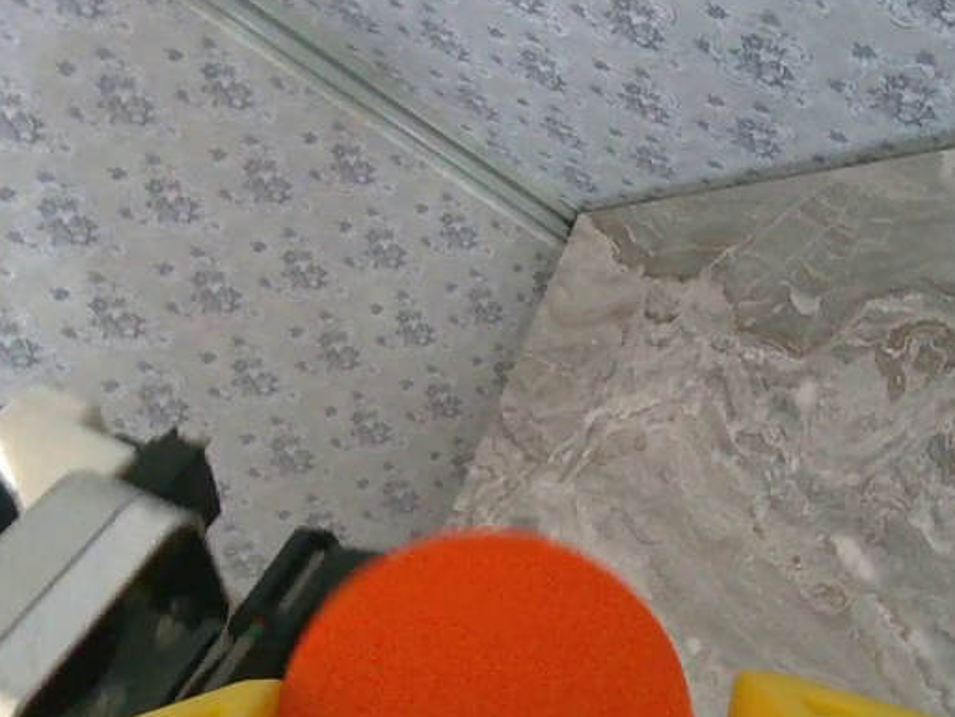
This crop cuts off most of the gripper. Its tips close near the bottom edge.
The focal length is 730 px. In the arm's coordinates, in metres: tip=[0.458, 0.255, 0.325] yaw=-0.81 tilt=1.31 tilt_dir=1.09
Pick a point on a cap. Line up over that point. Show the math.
Cap: pixel (486, 704)
Where the gripper would land: (513, 712)
Gap right in the picture ≈ 0.002 m
Gap up in the picture ≈ -0.001 m
Picture right, in the arm's axes = (cos(yaw), sin(yaw)) = (cos(-0.81), sin(-0.81)) = (0.689, -0.724)
Picture up, in the arm's axes = (-sin(yaw), cos(yaw)) = (0.724, 0.689)
Move = gap right × picture right + gap up × picture up = 0.002 × (0.689, -0.724) + (-0.001) × (0.724, 0.689) = (0.001, -0.002) m
New position = tip + move = (0.458, 0.255) + (0.001, -0.002) = (0.459, 0.253) m
Length of the move = √(0.001² + (-0.002)²) = 0.002 m
Already lined up (within 0.02 m)? 0.002 < 0.02, so yes
